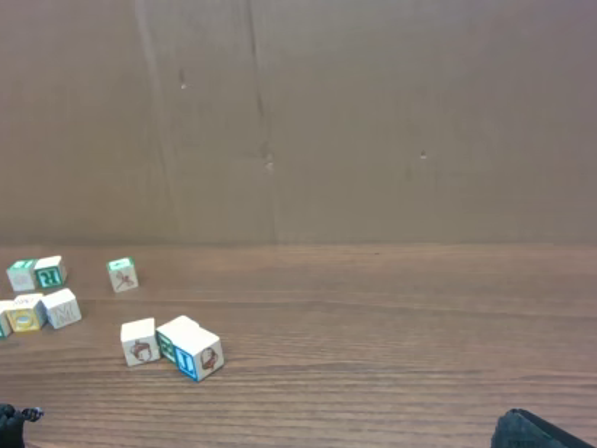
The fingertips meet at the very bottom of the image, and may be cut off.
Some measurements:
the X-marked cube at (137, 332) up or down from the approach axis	Down
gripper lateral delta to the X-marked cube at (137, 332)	Left by 4.9 in
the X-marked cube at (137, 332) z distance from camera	17.1 in
